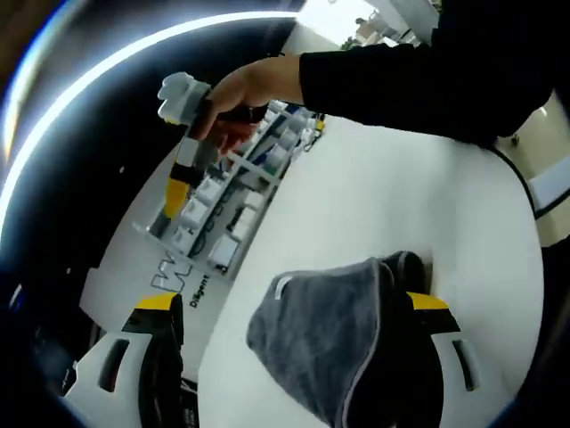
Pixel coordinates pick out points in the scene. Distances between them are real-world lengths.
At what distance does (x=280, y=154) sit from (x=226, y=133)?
9.482ft

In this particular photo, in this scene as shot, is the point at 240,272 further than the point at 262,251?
Yes

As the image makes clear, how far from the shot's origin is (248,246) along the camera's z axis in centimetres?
271.0

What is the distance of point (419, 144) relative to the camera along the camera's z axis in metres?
0.221

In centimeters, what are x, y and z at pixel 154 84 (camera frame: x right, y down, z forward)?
(-175.0, -169.1, 155.9)

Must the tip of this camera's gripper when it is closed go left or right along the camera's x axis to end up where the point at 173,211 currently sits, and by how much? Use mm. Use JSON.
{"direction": "left", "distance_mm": 133}

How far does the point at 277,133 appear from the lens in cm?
385.5

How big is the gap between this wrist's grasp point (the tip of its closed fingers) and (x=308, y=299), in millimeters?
150

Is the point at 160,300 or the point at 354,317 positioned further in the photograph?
the point at 354,317

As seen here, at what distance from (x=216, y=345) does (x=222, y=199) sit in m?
2.491

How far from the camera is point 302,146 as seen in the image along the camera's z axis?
127.3cm

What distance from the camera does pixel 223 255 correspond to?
2.279 meters

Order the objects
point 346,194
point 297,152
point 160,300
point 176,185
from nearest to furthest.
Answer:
1. point 160,300
2. point 176,185
3. point 346,194
4. point 297,152

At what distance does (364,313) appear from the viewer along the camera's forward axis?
0.504 feet

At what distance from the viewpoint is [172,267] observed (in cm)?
223.9

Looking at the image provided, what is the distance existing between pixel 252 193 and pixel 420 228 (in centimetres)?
271.4

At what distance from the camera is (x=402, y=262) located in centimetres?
13.6

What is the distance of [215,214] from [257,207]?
0.708 meters

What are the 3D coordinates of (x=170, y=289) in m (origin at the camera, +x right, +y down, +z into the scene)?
(-1.641, 1.059, 2.114)

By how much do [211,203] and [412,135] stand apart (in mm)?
2225

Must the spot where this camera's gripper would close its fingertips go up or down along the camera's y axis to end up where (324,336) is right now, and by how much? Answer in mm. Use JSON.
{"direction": "down", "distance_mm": 91}

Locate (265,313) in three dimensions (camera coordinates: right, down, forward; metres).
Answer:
(-0.044, 0.198, 0.335)

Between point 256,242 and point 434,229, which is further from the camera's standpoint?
point 256,242

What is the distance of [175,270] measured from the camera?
224.6 centimetres

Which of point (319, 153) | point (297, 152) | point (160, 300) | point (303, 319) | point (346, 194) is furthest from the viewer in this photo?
point (297, 152)

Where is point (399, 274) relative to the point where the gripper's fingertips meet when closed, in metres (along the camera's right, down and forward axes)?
(0.096, 0.000, 0.008)

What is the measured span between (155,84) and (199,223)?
6.573ft
